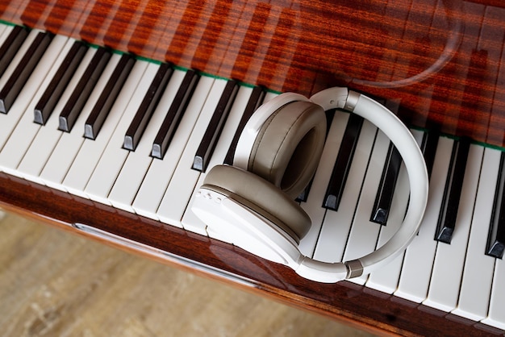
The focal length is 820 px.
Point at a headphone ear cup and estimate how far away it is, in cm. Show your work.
Position in the image: (259, 198)
Opposite edges: (210, 169), (310, 227)
Span in the image = sqrt((310 - 210)^2 + (227 - 169)^2) = 116 px
True span: about 7.8 cm
Distance = focal length * true span / span in the image = 820 * 7.8 / 116 = 55.1 cm
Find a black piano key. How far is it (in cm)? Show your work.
Position in the image: (452, 191)
Opposite edges: (443, 242), (463, 138)
Span in the image = sqrt((463 - 443)^2 + (242 - 138)^2) = 106 px
True span: about 8.3 cm
Distance = focal length * true span / span in the image = 820 * 8.3 / 106 = 64.2 cm
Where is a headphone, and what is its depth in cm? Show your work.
Position in the image: (289, 172)
Opposite edges: (192, 208), (421, 153)
Span in the image = sqrt((421 - 192)^2 + (208 - 153)^2) = 236 px
True span: about 16.7 cm
Distance = focal length * true span / span in the image = 820 * 16.7 / 236 = 58.0 cm
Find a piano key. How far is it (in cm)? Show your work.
Position in the image: (477, 245)
Opposite edges: (472, 319), (490, 148)
Span in the image = sqrt((490 - 472)^2 + (319 - 148)^2) = 172 px
True span: about 13.1 cm
Distance = focal length * true span / span in the image = 820 * 13.1 / 172 = 62.5 cm
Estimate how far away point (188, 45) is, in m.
0.689
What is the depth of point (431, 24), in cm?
57.0
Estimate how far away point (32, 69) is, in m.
0.739
